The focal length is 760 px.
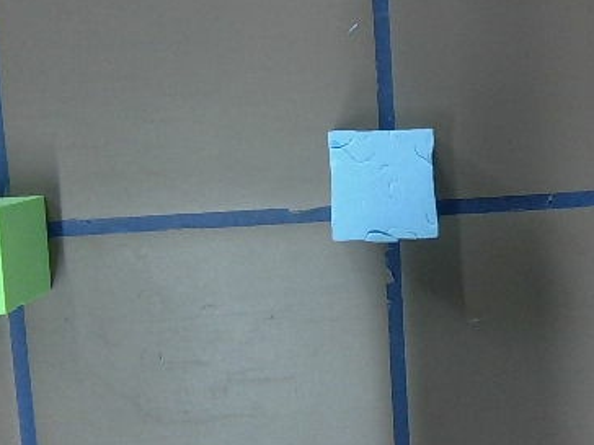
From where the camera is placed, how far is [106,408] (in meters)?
0.500

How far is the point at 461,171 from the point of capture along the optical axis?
46.1cm

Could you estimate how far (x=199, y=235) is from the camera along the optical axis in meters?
0.481

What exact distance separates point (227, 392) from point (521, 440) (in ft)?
0.627

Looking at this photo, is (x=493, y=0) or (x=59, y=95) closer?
(x=493, y=0)

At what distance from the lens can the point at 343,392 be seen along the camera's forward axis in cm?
48.5

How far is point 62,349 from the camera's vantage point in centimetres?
49.8

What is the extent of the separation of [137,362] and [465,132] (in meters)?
0.252

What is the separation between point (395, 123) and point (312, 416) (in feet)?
0.637

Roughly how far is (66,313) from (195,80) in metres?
0.168

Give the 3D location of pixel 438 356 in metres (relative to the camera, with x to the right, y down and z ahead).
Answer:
(0.090, 0.085, 0.477)

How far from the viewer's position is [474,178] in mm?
461

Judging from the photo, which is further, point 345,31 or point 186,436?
point 186,436

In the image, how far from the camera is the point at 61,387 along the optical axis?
0.501 metres

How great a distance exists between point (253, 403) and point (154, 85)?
0.685 ft

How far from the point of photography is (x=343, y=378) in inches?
19.07

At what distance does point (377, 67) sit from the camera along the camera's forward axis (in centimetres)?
45.8

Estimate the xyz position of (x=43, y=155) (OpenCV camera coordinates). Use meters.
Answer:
(-0.155, -0.041, 0.483)

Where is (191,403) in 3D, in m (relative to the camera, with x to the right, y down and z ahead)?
(-0.066, 0.115, 0.495)

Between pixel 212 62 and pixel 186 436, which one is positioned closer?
pixel 212 62

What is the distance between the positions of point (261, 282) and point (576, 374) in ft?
0.685
